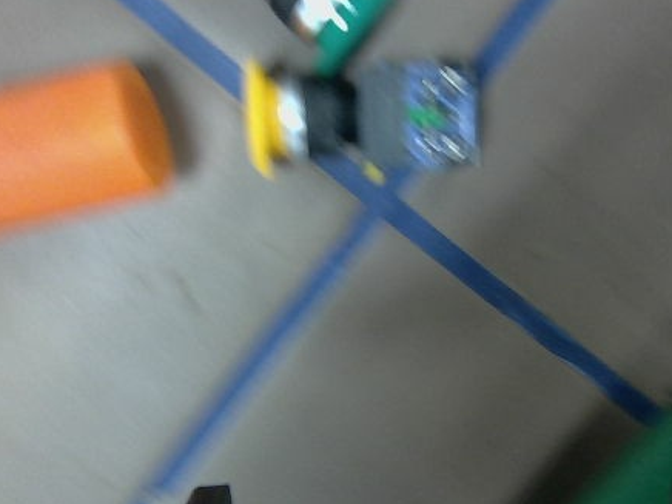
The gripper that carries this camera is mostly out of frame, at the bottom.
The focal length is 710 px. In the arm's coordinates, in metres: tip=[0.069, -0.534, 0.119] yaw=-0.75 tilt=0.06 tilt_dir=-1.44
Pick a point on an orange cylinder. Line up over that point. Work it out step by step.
Orange cylinder: at (17, 154)
Going straight down, the gripper lands at: (407, 337)
Offset right in the picture ≈ -0.125 m
Offset up in the picture ≈ 0.077 m
Picture right, in the arm's axes = (cos(yaw), sin(yaw)) = (cos(-0.75), sin(-0.75)) = (0.732, -0.682)
Picture up, in the arm's axes = (-sin(yaw), cos(yaw)) = (0.682, 0.732)
Move = offset right × picture right + offset up × picture up = -0.125 × (0.732, -0.682) + 0.077 × (0.682, 0.732) = (-0.039, 0.142) m
Target = tip + move = (0.069, -0.534) + (-0.039, 0.142) = (0.030, -0.392) m
Distance to move = √((-0.039)² + 0.142²) = 0.147 m
Lined up already (within 0.02 m)? 0.147 ≥ 0.02, so no
